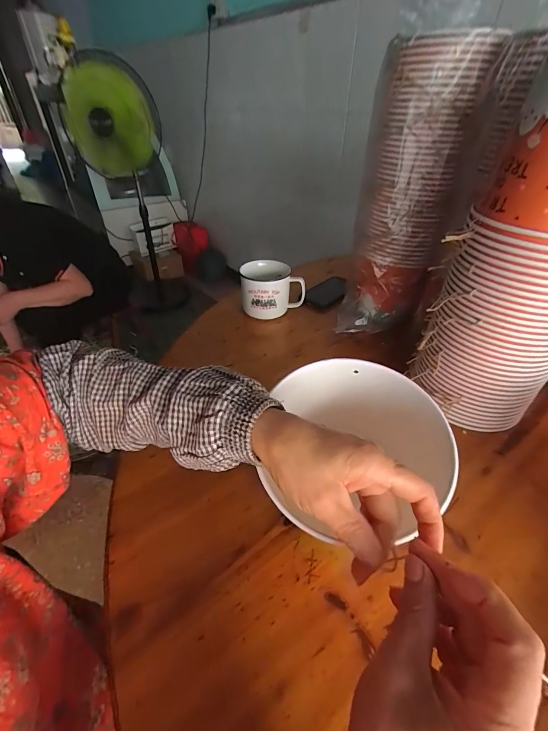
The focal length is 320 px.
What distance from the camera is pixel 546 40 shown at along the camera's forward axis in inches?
13.56

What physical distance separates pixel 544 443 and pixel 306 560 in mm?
375

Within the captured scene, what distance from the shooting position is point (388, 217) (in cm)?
53.8

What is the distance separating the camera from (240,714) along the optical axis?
0.824ft

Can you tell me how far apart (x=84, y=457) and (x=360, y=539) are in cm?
130.2

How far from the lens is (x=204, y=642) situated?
0.929ft

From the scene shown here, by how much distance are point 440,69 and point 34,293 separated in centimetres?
134.1

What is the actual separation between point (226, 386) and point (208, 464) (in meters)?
0.06

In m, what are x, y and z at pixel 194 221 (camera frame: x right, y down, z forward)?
(-0.613, -1.105, 2.492)

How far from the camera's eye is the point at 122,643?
278 millimetres

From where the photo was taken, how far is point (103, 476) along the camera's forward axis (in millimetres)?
1239

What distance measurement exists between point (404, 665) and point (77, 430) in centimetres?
29.4

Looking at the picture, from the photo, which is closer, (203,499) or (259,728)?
(259,728)

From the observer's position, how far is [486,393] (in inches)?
17.41

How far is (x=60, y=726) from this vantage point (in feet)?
0.88

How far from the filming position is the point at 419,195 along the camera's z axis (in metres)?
0.51

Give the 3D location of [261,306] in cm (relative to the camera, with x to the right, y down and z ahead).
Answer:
(-2.5, -12.0, 66.7)

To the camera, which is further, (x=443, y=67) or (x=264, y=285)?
(x=264, y=285)

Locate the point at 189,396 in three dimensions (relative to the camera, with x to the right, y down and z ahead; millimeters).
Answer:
(-64, 23, 246)

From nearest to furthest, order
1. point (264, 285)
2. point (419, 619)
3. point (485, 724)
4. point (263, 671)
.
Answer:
point (485, 724), point (419, 619), point (263, 671), point (264, 285)

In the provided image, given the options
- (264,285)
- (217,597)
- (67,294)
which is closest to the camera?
(217,597)

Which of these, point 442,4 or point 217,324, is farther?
point 217,324

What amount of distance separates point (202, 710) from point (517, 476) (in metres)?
0.42
